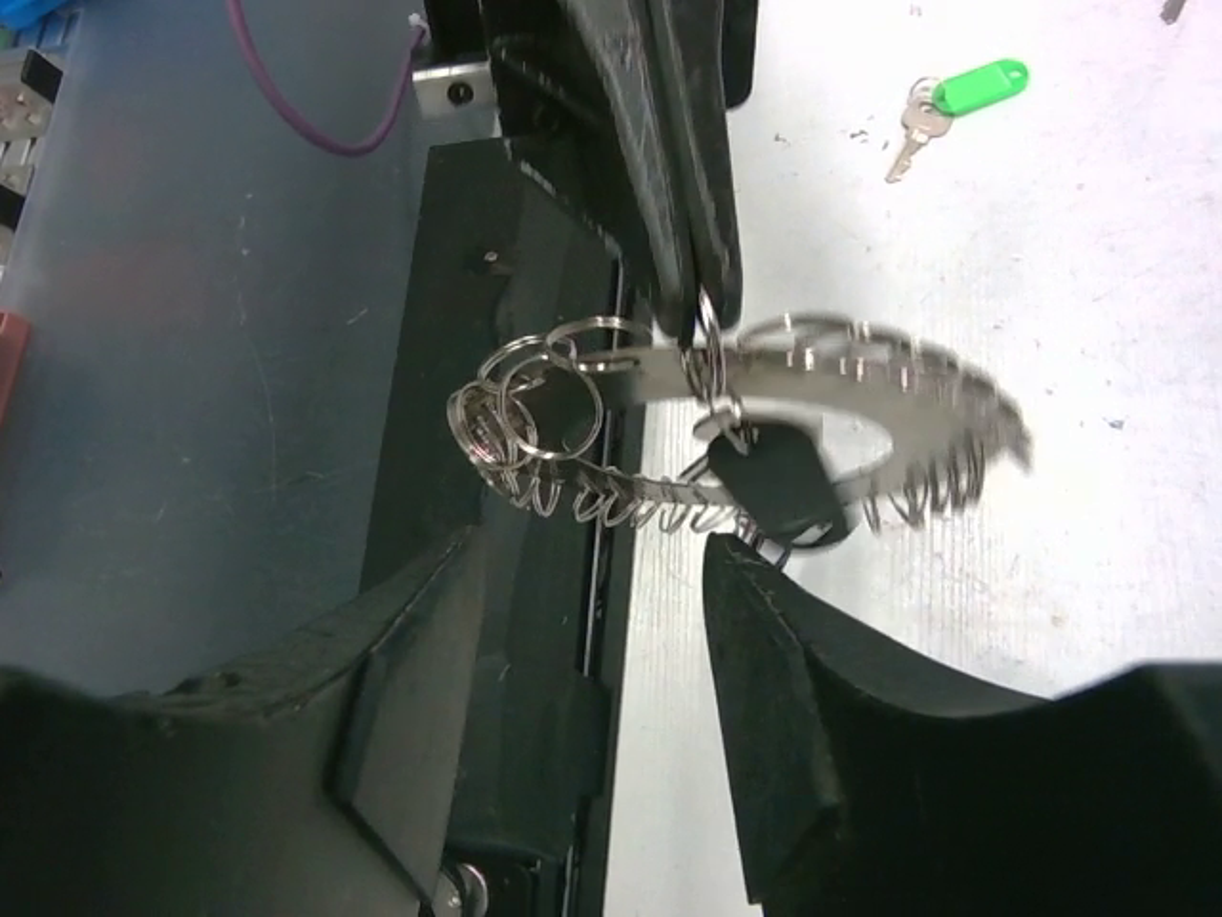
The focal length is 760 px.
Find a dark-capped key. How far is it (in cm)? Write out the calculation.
Location: (778, 482)
Edge pixels: (740, 505), (825, 468)
Span in pixels = √((825 − 740)² + (505 − 468)²) = 93 px
Actual span ≈ 1.8 cm
Distance from the camera = focal length × actual span / span in pixels = 760 × 1.8 / 93 = 14.7 cm
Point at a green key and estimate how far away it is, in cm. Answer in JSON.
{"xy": [999, 81], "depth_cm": 38.9}
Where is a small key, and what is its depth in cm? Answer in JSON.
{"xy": [923, 119], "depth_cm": 40.0}
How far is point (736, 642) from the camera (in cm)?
11.6
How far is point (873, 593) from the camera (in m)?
0.349
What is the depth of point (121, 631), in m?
0.467
